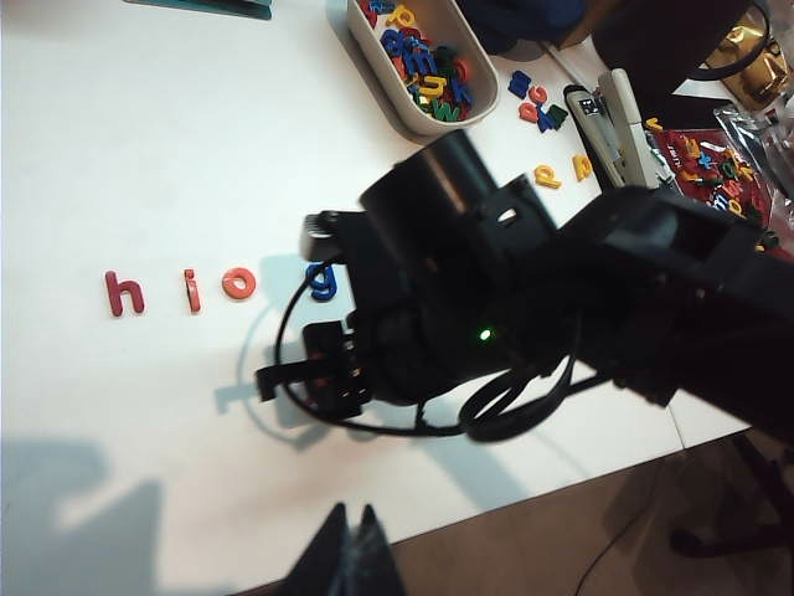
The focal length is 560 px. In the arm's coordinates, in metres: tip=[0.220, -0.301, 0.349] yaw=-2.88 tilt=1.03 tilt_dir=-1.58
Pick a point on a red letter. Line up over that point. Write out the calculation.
Red letter: at (236, 273)
Spot straight below the gripper: (179, 566)
Error right in the image: about 0.000 m
Error up in the image: about 0.203 m
Image right, in the arm's axes = (cos(yaw), sin(yaw)) = (cos(-2.88), sin(-2.88)) = (-0.966, -0.259)
Image up, in the arm's axes = (-sin(yaw), cos(yaw)) = (0.259, -0.966)
Move = error right * image right + error up * image up = 0.000 * (-0.966, -0.259) + 0.203 * (0.259, -0.966) = (0.053, -0.196) m
Goal = tip + move = (0.220, -0.301) + (0.053, -0.196) = (0.273, -0.497) m
Distance to move = sqrt(0.053^2 + (-0.196)^2) = 0.203 m
Lined up already (within 0.02 m)? 0.203 >= 0.02, so no
